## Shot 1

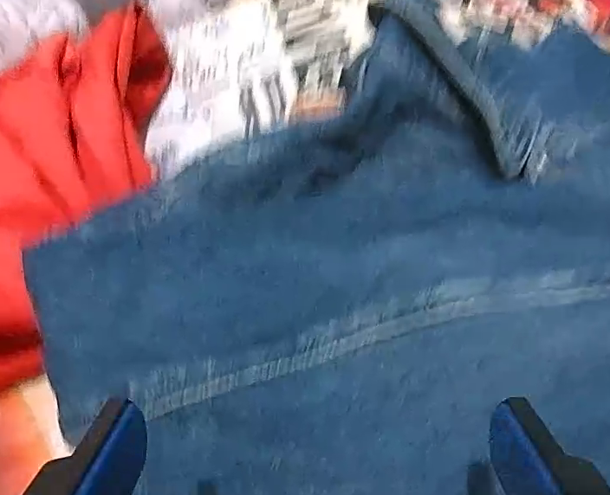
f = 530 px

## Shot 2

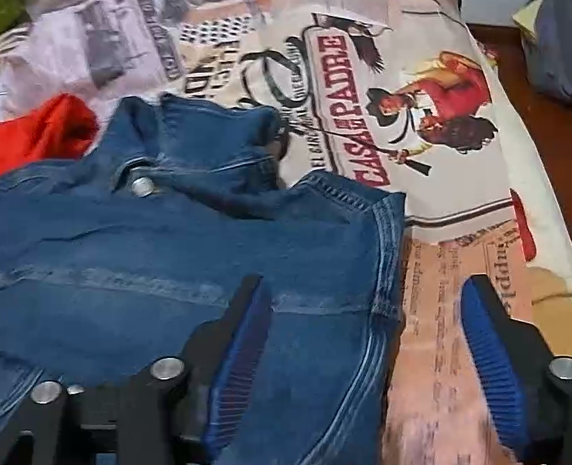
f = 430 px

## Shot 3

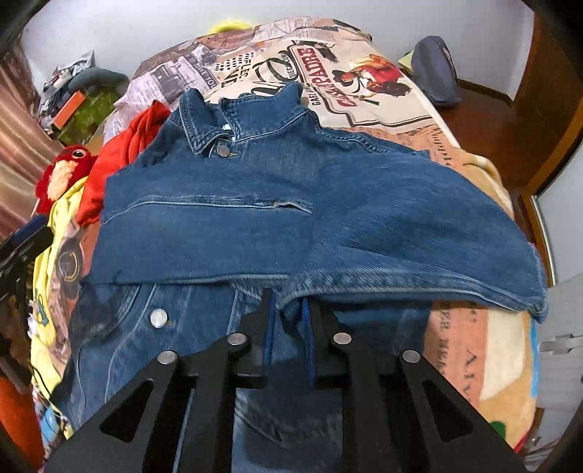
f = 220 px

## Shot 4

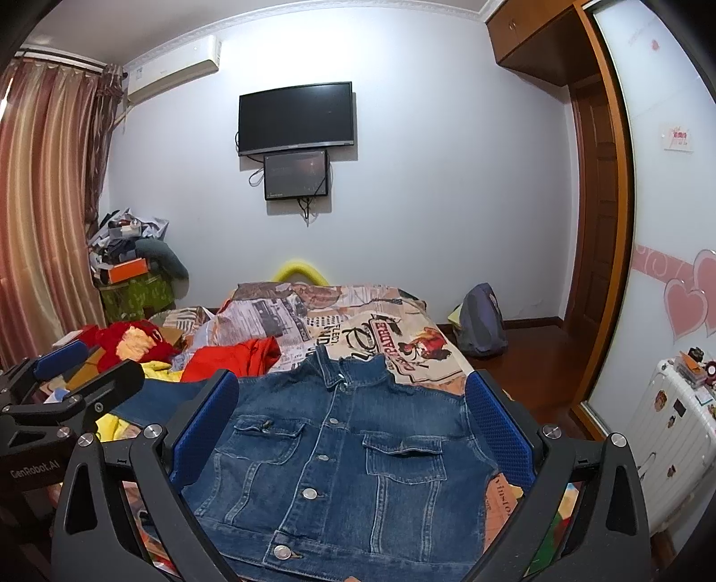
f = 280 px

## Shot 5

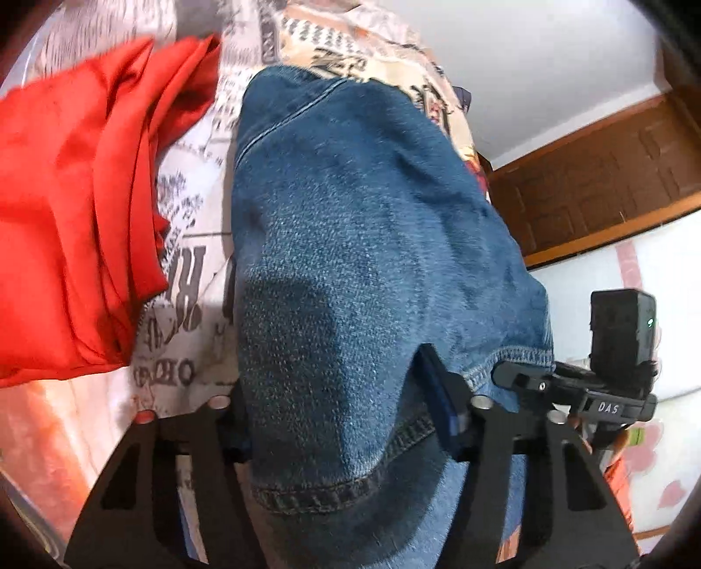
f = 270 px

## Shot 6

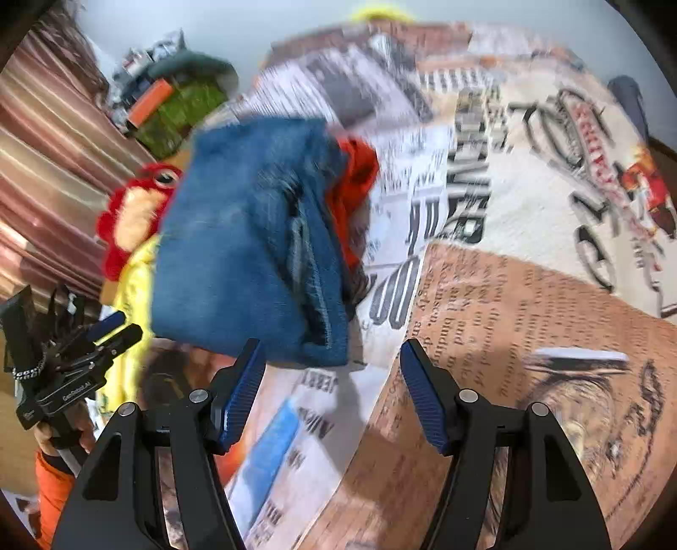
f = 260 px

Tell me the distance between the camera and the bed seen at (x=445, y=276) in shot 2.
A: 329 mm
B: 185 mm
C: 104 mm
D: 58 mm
A: 329 mm
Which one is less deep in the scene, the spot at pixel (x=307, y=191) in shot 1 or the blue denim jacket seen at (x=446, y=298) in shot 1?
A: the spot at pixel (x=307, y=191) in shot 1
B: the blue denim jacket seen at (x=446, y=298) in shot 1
B: the blue denim jacket seen at (x=446, y=298) in shot 1
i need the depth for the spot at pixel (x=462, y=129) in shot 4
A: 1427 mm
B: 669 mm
A: 1427 mm
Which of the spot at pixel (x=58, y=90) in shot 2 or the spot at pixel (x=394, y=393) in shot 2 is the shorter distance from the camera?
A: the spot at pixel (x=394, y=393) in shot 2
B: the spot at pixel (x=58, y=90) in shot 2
A: the spot at pixel (x=394, y=393) in shot 2
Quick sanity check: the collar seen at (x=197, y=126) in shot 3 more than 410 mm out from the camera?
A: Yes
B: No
B: No
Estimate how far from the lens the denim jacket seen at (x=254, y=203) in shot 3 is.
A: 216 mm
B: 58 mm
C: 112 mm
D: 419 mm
A: 216 mm
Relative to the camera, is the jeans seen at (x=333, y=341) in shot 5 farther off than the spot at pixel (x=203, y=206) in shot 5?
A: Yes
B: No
B: No
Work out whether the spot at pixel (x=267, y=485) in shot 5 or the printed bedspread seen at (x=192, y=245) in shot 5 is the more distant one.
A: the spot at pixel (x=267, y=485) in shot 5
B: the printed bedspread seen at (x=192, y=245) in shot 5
B: the printed bedspread seen at (x=192, y=245) in shot 5
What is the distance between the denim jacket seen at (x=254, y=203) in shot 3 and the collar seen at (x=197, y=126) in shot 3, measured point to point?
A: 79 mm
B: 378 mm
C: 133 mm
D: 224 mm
C: 133 mm
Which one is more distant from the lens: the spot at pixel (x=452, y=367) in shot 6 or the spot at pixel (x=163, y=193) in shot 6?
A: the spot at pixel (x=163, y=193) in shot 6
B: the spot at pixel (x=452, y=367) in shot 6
A: the spot at pixel (x=163, y=193) in shot 6
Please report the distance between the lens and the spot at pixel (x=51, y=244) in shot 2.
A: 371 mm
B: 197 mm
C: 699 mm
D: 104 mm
A: 371 mm
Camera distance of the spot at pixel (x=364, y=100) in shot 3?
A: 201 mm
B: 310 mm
B: 310 mm
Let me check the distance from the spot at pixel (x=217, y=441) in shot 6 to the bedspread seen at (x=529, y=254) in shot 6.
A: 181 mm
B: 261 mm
A: 181 mm
